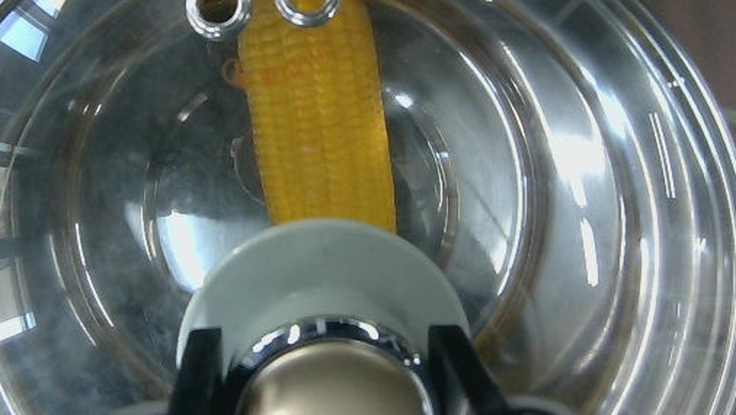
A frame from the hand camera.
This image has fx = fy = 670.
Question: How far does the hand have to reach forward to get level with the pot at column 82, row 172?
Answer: That'd be 8.1 centimetres.

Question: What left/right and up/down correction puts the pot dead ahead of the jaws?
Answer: 8.0 centimetres to the left and 3.1 centimetres up, roughly.

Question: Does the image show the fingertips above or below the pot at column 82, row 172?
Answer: In the image, the fingertips are below the pot at column 82, row 172.

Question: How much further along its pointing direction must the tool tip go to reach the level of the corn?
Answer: The corn is 7.3 centimetres ahead.

